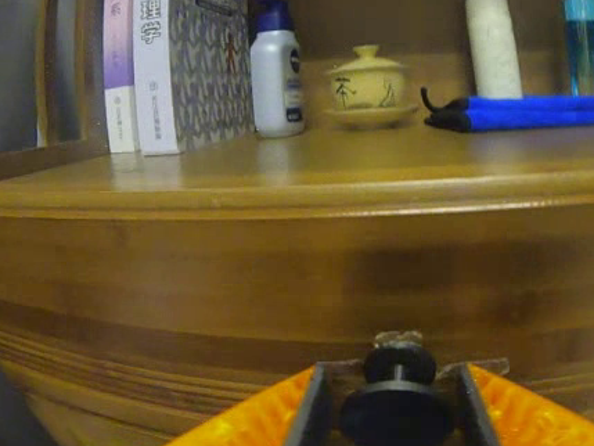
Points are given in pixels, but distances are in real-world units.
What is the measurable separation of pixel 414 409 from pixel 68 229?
17.2cm

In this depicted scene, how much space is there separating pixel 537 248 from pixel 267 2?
1.078ft

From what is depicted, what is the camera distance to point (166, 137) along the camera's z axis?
1.061 ft

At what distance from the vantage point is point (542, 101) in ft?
0.986

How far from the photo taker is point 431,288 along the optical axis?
0.165m

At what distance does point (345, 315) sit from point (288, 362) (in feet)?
0.123

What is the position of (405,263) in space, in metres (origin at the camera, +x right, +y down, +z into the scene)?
(0.039, 0.018, 0.164)

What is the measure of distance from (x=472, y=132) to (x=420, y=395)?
23.6 centimetres

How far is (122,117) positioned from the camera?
0.374 m

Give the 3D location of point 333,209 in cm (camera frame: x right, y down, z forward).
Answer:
(1.3, -0.5, 16.6)

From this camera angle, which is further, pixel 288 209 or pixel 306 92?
pixel 306 92

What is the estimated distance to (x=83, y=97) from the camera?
350 millimetres

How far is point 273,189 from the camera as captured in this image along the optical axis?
0.174m

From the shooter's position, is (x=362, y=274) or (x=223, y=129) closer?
(x=362, y=274)

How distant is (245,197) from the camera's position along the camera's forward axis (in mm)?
173

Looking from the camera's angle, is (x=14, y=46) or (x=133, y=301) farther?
(x=14, y=46)

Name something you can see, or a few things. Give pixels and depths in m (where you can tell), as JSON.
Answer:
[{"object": "desk", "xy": [460, 162]}, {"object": "round dark drawer knob", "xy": [398, 412], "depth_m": 0.128}]

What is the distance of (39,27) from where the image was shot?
11.09 inches
